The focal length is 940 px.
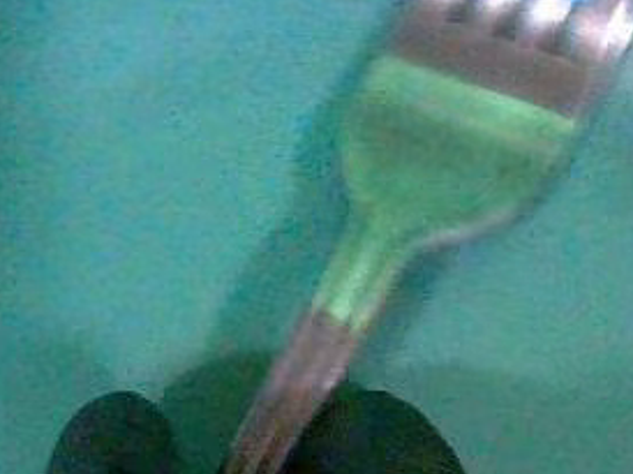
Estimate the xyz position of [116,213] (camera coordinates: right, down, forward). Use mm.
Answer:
(-23, -3, 108)

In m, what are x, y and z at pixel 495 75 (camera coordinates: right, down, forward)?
(0.018, -0.016, 0.101)

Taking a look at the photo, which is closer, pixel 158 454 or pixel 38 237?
pixel 158 454

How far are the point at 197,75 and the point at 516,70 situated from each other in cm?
3.5

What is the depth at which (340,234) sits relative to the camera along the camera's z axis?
105mm

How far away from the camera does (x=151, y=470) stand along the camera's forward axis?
3.20 inches

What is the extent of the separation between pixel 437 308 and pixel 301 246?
16 mm

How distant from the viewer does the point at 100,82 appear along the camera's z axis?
111mm

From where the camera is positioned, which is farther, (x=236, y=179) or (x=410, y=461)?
(x=236, y=179)

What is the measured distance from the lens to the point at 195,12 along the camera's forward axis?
110mm

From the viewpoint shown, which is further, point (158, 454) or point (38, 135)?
point (38, 135)

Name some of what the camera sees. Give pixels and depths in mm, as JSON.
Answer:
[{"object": "fork", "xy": [444, 179], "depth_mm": 100}]

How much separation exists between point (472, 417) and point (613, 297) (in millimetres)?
19

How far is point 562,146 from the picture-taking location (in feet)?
0.331

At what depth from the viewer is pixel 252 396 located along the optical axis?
100mm

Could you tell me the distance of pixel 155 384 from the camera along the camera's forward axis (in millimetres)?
101

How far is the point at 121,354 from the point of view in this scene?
103mm

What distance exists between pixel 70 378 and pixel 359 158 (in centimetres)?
4.0
